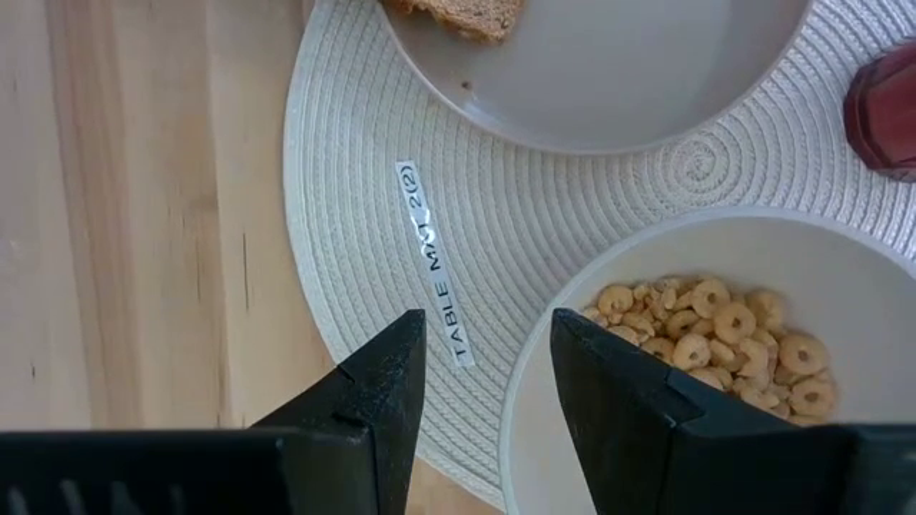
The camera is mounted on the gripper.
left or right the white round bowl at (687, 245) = right
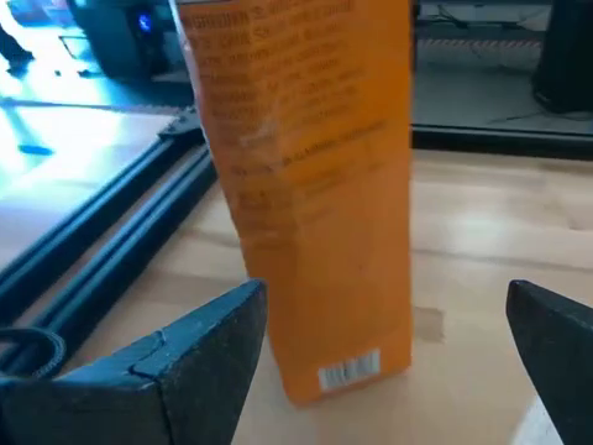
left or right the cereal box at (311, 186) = left
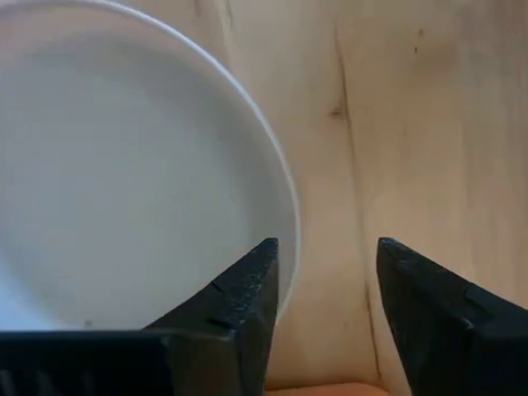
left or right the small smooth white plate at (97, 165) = left
